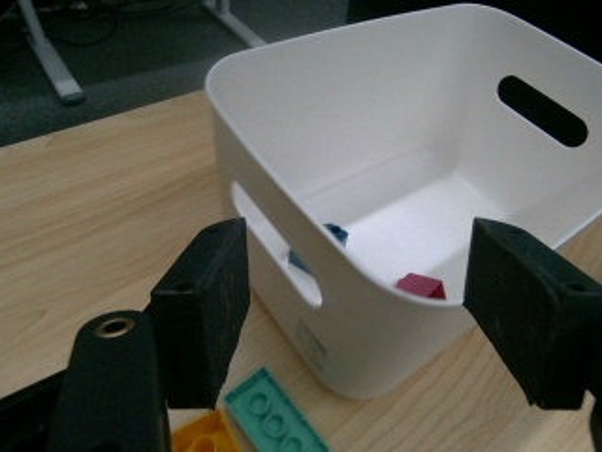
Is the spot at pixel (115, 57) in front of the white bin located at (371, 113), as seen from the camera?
No.
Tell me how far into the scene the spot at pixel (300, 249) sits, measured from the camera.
~0.181 m.
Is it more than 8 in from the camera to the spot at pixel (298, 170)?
Yes.
